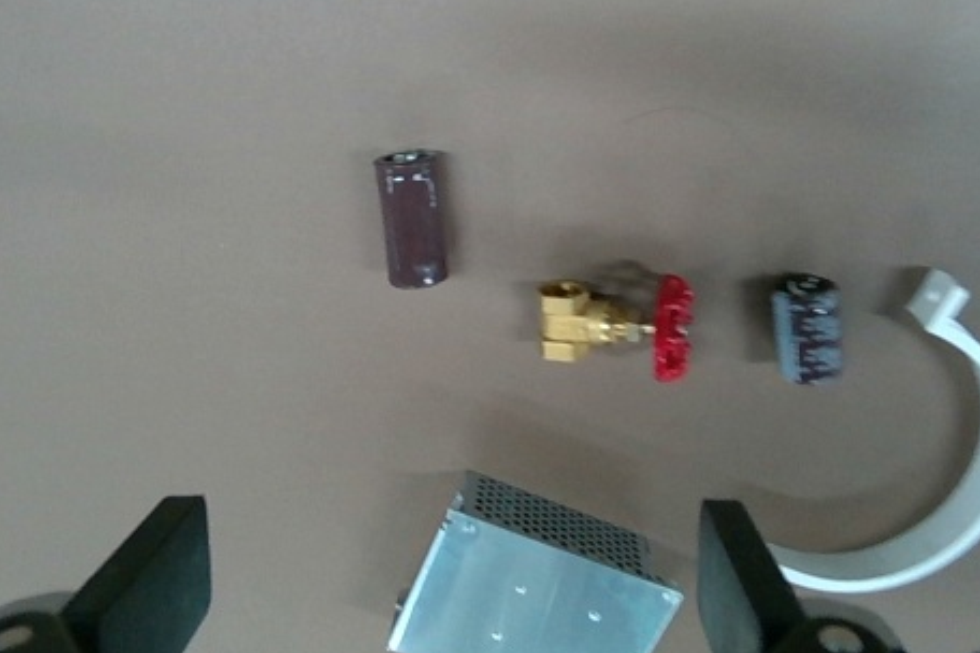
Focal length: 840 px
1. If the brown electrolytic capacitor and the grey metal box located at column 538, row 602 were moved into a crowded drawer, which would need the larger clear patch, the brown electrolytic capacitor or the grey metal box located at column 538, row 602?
the grey metal box
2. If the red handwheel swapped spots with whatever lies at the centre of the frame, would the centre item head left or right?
right
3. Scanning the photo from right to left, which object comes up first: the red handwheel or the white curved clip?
the white curved clip
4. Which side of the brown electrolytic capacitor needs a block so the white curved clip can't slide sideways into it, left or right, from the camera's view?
right
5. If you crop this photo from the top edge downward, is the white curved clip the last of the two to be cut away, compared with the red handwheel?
yes
